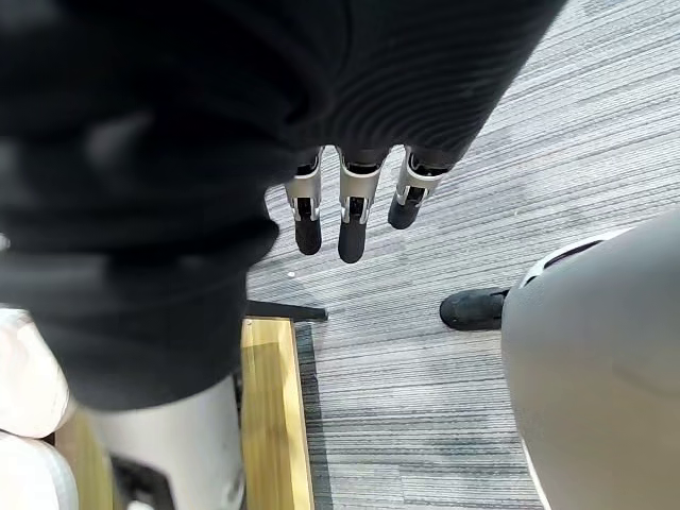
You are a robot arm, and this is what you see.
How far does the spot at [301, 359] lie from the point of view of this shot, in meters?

~0.66m

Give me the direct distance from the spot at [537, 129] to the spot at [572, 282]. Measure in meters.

~0.53m

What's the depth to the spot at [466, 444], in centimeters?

~52cm

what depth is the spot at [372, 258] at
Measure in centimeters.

~62cm

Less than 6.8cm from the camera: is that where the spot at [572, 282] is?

no

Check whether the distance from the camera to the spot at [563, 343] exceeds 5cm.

yes

